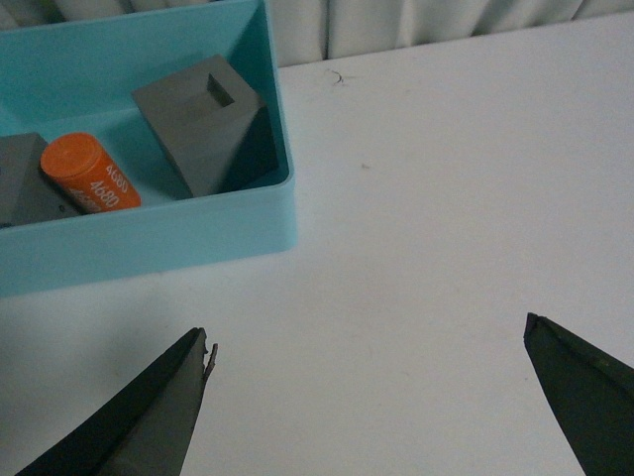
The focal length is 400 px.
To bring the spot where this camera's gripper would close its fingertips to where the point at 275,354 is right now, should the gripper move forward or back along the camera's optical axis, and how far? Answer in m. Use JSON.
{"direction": "forward", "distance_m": 0.214}

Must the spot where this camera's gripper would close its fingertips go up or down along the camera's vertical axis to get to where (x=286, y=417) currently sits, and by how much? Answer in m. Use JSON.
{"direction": "down", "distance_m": 0.107}

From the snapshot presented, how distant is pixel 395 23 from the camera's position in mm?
459

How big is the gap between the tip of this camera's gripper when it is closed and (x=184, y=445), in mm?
46

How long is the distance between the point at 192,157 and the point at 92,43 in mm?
183

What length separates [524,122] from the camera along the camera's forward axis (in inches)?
16.83

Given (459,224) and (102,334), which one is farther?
(459,224)

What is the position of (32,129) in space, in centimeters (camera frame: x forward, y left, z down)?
(44.9, 32.8, -13.0)

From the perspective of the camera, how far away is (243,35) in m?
0.402

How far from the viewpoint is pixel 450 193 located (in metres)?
0.384

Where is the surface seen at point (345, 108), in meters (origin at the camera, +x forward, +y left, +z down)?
(0.448, -0.031, -0.153)

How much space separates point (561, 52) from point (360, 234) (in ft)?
1.198

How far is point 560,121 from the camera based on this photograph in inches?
16.77

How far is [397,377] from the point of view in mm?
301

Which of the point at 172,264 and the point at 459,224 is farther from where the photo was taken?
the point at 459,224

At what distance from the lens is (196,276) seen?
1.152 ft

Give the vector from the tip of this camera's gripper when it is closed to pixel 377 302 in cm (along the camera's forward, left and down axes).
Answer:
(23.1, -4.3, 2.8)

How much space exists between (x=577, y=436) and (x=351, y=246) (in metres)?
0.280

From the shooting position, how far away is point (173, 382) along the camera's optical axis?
81 mm

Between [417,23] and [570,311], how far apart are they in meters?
0.372

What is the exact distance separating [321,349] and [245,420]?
77mm

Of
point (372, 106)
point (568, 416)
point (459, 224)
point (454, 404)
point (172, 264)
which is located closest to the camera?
point (568, 416)

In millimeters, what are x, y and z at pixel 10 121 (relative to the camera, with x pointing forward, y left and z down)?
(436, 343, -135)

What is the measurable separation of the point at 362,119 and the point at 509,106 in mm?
167

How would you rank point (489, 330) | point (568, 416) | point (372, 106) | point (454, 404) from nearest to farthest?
point (568, 416) < point (454, 404) < point (489, 330) < point (372, 106)

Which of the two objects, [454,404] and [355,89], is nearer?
[454,404]

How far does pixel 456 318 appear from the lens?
0.322m
